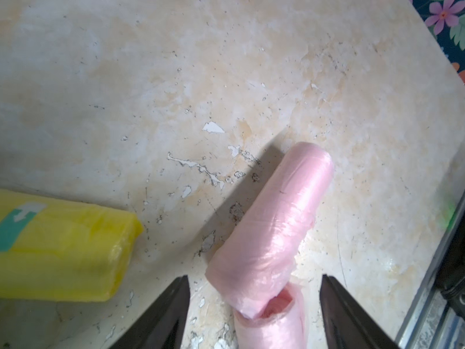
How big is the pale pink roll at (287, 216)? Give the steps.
Real size ≈ 13.5 cm
Edges: (227, 302), (330, 156)
Apparent size = √((330 − 227)² + (302 − 156)²) = 179 px
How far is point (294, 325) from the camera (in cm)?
13.9
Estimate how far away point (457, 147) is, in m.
0.339
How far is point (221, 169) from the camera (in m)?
0.190
